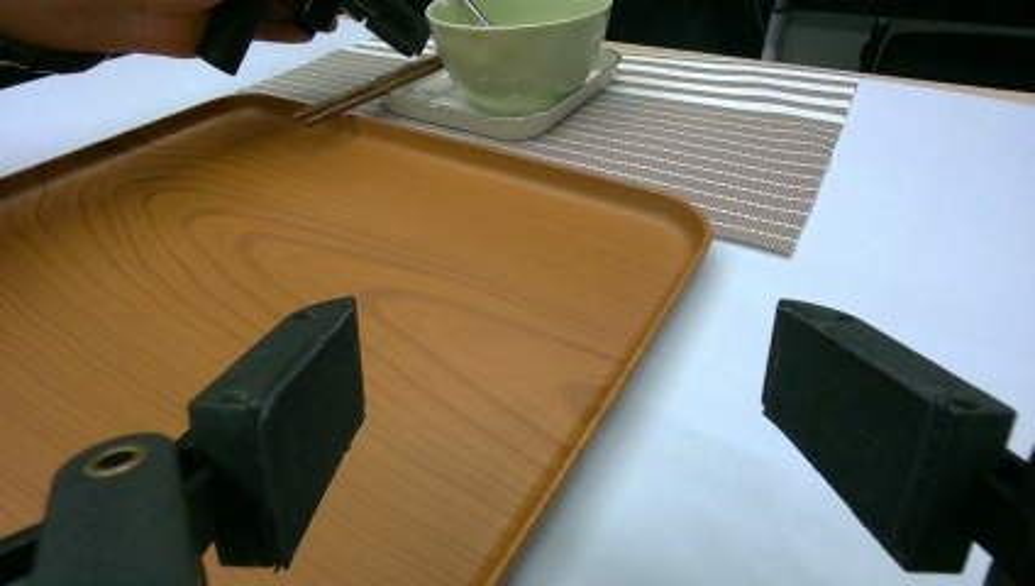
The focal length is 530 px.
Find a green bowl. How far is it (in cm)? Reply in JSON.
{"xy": [518, 62], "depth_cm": 31.8}
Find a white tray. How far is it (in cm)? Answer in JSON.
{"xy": [433, 103], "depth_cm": 35.6}
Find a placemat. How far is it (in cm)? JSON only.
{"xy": [709, 128], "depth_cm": 33.8}
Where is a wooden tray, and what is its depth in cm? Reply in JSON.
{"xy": [230, 216], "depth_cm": 28.5}
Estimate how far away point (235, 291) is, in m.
0.235
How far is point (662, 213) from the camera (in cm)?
25.7
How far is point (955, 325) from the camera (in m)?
0.202
